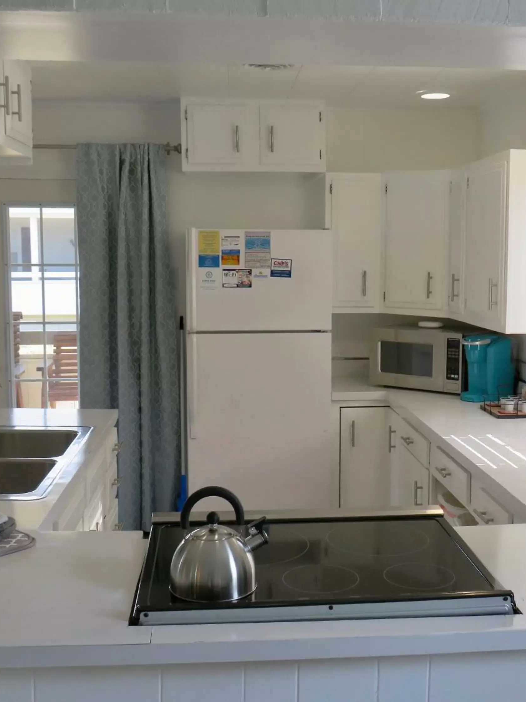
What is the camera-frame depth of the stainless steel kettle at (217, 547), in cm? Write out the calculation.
Edges: (216, 485), (216, 602)
Real size across the line of sight ≈ 21.8 cm
Size in the image = 602 - 485 = 117 px
Focal length ≈ 850 px
Depth = focal length · real size / size in the image = 850 · 21.8 / 117 = 158.4 cm
